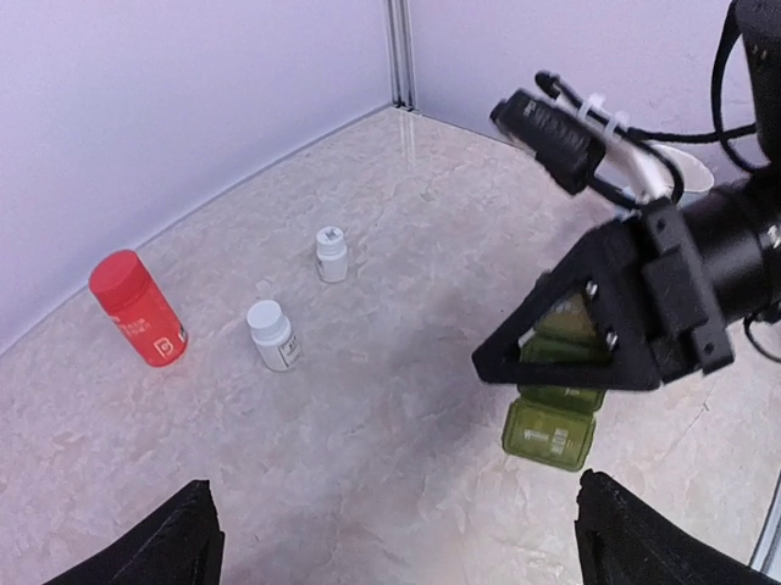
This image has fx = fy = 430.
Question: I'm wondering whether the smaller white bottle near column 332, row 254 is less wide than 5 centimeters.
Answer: Yes.

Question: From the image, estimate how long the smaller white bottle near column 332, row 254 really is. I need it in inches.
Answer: About 2.2 inches.

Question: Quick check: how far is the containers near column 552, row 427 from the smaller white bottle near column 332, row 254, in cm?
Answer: approx 27.2 centimeters

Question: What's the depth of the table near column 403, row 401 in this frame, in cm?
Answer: About 32.6 centimeters.

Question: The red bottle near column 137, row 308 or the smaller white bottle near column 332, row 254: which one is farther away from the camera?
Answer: Looks like the smaller white bottle.

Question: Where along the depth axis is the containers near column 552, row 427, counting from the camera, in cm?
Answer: The containers near column 552, row 427 sits about 17.4 centimeters away.

